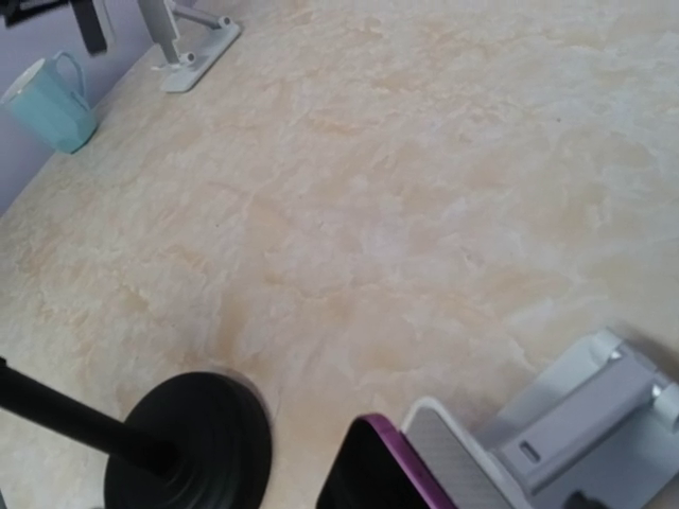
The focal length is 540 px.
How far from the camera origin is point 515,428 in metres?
0.209

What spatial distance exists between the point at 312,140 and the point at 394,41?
0.116 meters

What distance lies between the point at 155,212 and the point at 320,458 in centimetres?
29.3

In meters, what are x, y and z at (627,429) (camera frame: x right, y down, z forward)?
(0.112, 0.067, 0.186)

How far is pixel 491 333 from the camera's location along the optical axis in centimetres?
24.6

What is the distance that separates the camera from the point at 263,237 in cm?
36.8

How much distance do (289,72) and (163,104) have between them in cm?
19.2

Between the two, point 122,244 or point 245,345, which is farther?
point 122,244

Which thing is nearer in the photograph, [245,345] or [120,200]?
[245,345]

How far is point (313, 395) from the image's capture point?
27.5cm

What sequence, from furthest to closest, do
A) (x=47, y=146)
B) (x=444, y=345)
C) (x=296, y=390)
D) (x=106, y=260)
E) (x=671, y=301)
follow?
(x=47, y=146)
(x=106, y=260)
(x=296, y=390)
(x=444, y=345)
(x=671, y=301)

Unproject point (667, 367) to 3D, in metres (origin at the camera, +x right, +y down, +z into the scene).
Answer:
(0.135, 0.046, 0.196)

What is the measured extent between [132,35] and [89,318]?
0.552 metres

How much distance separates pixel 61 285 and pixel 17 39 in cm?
43.5

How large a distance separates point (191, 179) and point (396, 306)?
0.259 metres

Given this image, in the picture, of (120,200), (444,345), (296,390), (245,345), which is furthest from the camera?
(120,200)

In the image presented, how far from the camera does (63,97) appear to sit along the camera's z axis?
2.026 ft

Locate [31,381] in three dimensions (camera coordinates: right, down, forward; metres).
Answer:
(-0.131, 0.055, 0.213)

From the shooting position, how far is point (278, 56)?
20.55 inches

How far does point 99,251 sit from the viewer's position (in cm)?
47.8

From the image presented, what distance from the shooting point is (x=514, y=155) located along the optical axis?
30.0 cm

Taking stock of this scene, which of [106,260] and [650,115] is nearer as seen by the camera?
[650,115]

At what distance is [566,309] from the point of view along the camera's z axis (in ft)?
0.767
